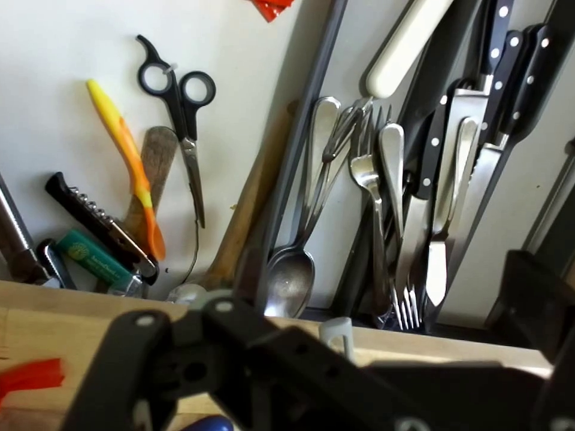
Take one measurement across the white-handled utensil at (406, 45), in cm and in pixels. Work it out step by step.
Real span: about 2.9 cm
Edges: (391, 36), (420, 54)
Span in the image = sqrt((420 - 391)^2 + (54 - 36)^2) = 34 px
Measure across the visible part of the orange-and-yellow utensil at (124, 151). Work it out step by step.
Real span: about 15.9 cm
Edges: (100, 85), (164, 255)
Span in the image = sqrt((164 - 100)^2 + (255 - 85)^2) = 182 px
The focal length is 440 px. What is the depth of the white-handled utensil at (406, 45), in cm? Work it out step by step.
Depth = focal length * real span / span in the image = 440 * 2.9 / 34 = 37.5 cm
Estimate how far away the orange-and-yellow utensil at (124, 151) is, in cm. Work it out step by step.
Depth = focal length * real span / span in the image = 440 * 15.9 / 182 = 38.4 cm
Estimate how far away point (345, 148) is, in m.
0.406
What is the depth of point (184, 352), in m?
0.111
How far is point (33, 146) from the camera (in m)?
0.364
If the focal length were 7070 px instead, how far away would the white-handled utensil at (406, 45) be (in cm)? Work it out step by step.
Depth = focal length * real span / span in the image = 7070 * 2.9 / 34 = 603.0 cm
